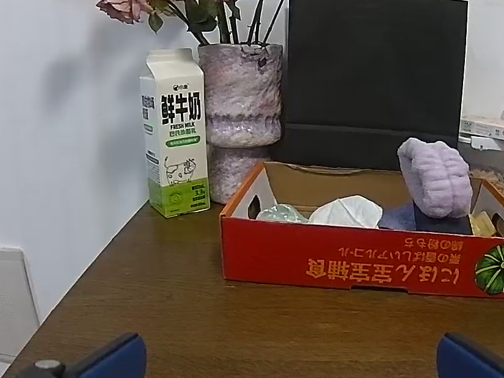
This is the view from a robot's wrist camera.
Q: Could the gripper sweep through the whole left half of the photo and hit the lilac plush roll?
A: no
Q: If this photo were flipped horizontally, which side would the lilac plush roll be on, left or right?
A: left
